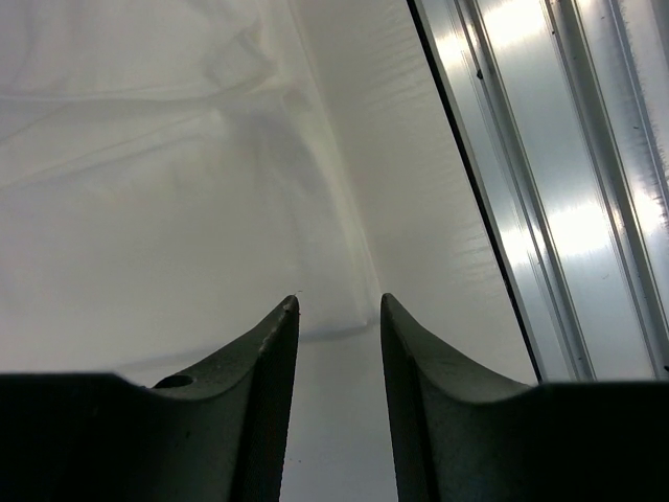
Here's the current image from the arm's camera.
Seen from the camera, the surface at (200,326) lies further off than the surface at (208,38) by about 3.1 cm.
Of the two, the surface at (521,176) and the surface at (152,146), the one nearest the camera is the surface at (521,176).
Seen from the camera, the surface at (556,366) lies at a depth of 17.2 cm.
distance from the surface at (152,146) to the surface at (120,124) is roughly 1.8 cm
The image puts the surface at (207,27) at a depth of 17.2 cm.
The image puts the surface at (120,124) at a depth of 18.9 cm.
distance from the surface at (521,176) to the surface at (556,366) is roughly 8.2 cm
